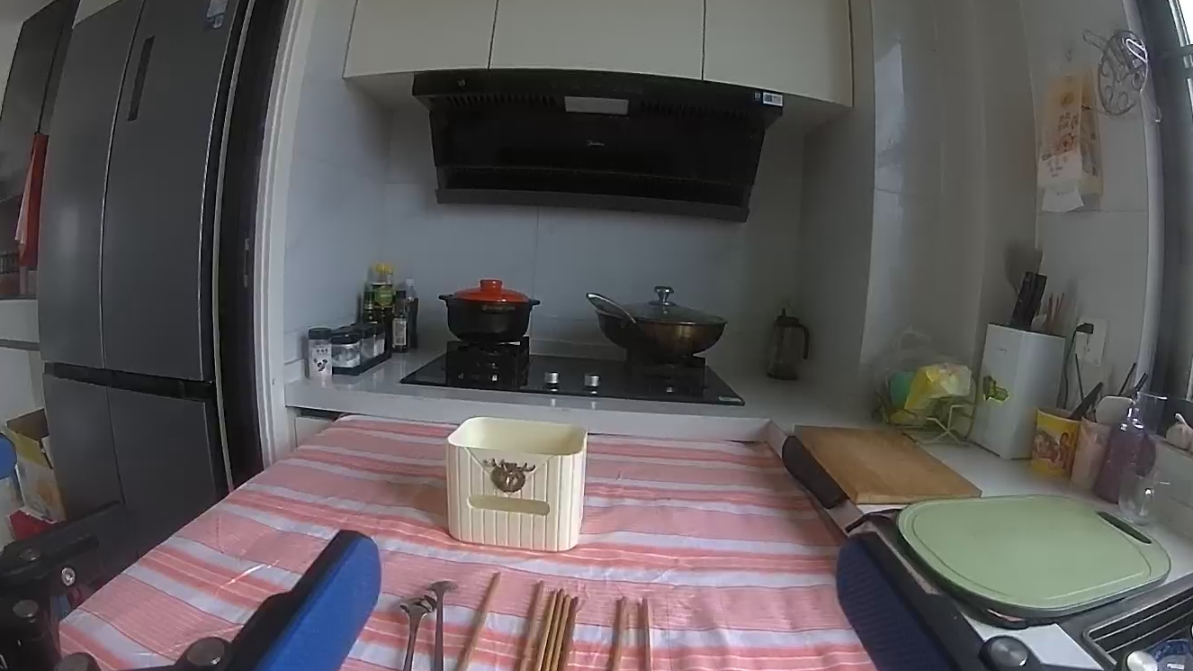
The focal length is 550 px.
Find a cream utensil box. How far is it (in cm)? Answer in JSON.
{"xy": [513, 476], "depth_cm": 61.8}
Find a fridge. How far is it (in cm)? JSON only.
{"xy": [163, 219], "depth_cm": 93.3}
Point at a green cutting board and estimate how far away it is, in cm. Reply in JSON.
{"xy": [1037, 557], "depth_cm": 46.6}
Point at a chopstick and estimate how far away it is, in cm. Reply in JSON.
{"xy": [478, 626], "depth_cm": 47.0}
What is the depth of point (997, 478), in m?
0.761
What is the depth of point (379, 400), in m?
1.062
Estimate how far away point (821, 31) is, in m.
1.115
